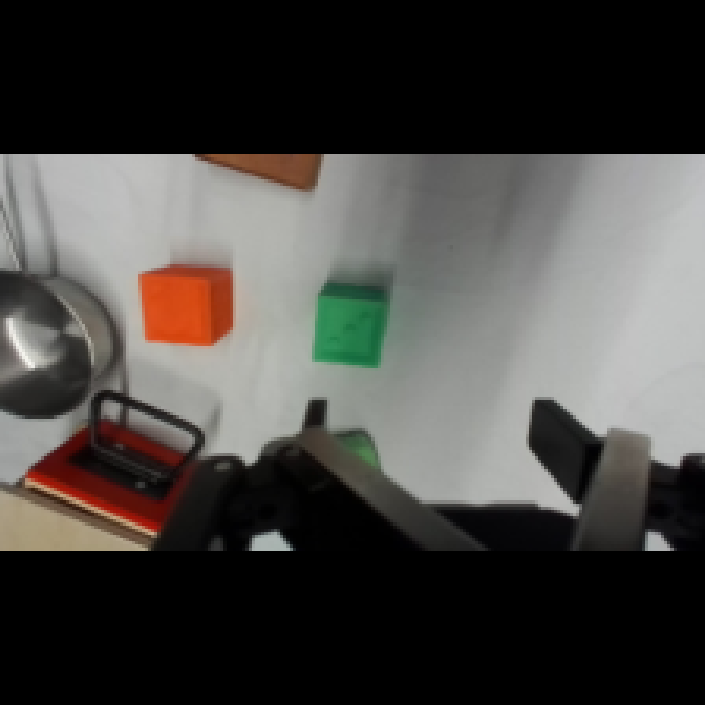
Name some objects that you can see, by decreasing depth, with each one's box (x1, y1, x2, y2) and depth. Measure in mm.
green object: [337, 431, 381, 469]; 369 mm
metal pot: [0, 201, 116, 419]; 363 mm
orange cube: [142, 264, 233, 346]; 299 mm
green object: [315, 283, 390, 368]; 295 mm

